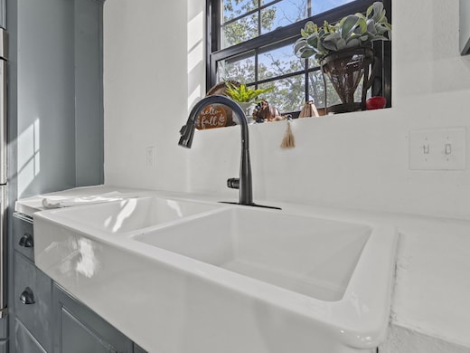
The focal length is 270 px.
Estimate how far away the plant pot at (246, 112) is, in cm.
127.3
